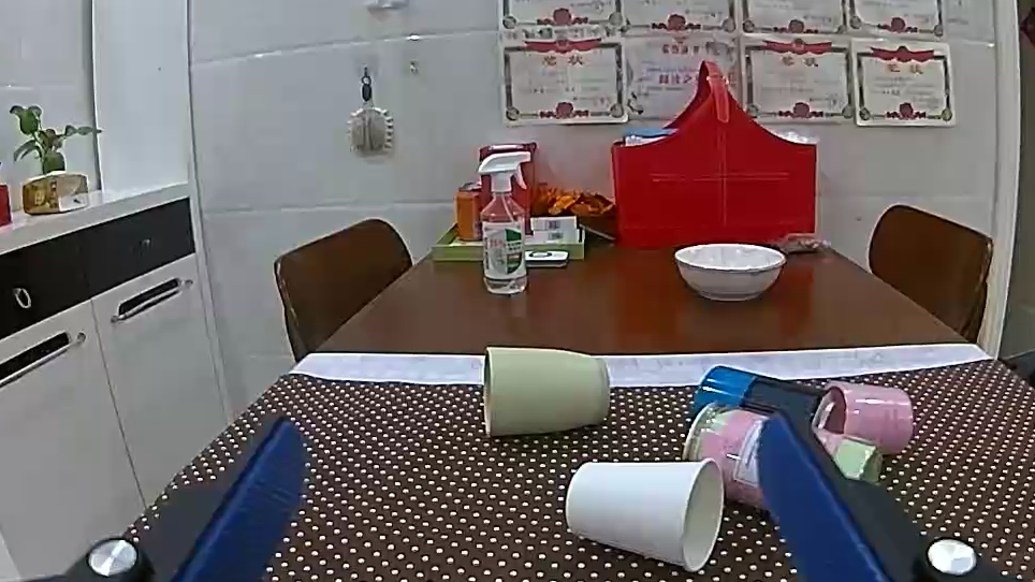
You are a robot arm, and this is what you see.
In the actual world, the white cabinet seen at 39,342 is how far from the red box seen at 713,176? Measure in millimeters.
1380 mm
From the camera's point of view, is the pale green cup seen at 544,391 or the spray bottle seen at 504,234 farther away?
The spray bottle
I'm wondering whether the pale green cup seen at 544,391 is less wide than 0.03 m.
No
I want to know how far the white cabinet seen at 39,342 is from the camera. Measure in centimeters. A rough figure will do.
102 cm
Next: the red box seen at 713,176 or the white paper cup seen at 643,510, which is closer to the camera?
The white paper cup
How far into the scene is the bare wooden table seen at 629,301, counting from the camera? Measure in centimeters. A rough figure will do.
97 cm
